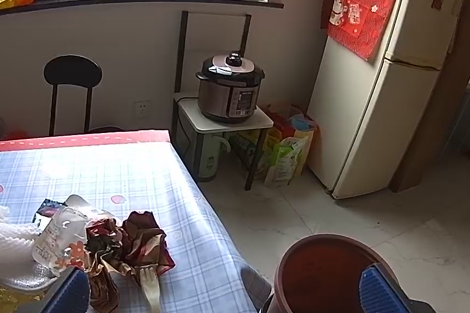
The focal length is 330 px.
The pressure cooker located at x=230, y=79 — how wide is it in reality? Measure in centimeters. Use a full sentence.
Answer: The pressure cooker located at x=230, y=79 is approximately 26.4 centimeters in width.
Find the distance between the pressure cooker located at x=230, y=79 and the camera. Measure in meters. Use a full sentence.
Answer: The pressure cooker located at x=230, y=79 appears at a camera distance of 1.349 meters.
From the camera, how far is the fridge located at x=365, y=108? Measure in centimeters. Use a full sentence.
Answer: Measured from the camera, the fridge located at x=365, y=108 is 151.0 centimeters away.
